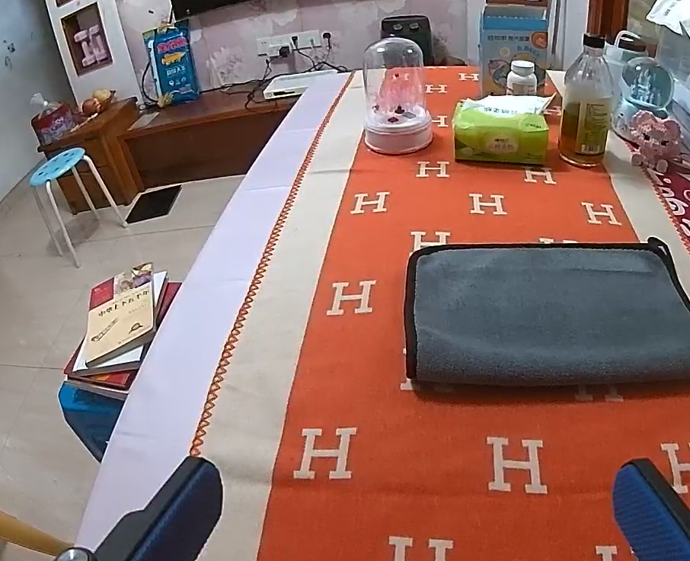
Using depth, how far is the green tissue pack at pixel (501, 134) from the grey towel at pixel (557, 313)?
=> 31.4 cm
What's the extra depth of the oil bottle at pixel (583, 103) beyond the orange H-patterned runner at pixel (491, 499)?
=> 25.6 cm
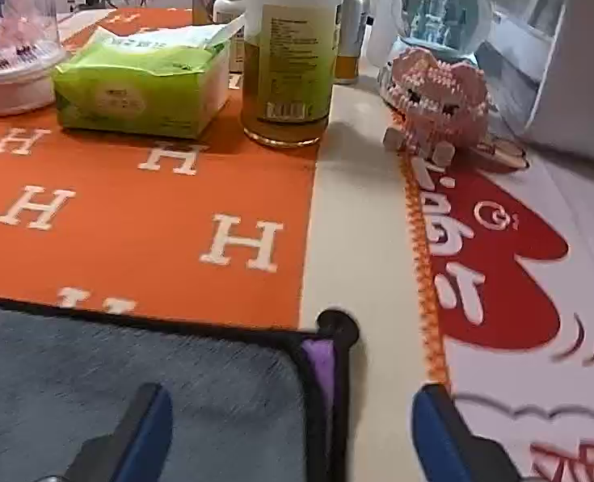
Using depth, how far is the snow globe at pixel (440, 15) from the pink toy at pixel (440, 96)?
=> 11.4 cm
